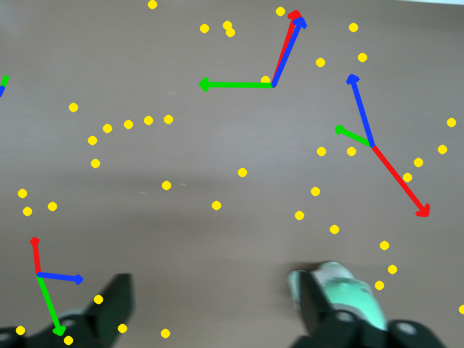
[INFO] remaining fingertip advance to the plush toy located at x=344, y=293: 22.0 cm
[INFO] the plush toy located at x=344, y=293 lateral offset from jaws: 17.2 cm right
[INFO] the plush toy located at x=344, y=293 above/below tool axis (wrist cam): 13.8 cm down
